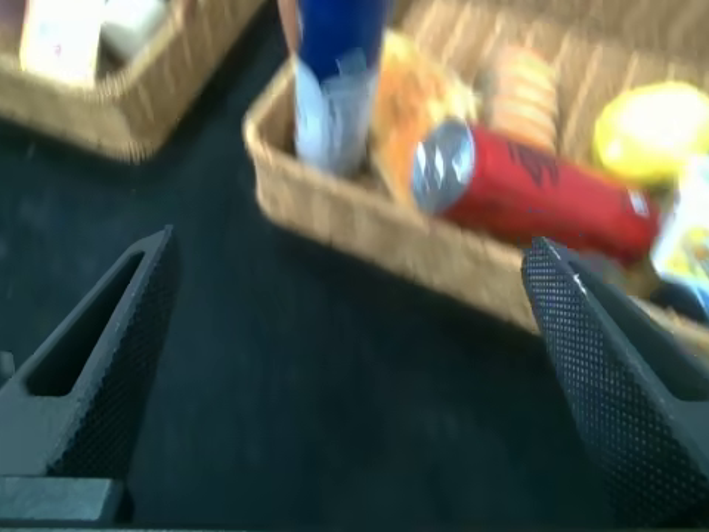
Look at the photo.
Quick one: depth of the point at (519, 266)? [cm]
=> 27
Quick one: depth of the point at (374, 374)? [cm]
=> 30
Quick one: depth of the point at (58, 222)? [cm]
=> 34
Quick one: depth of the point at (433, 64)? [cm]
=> 32
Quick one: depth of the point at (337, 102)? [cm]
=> 29
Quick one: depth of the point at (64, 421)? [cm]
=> 7
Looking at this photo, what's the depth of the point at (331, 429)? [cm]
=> 29
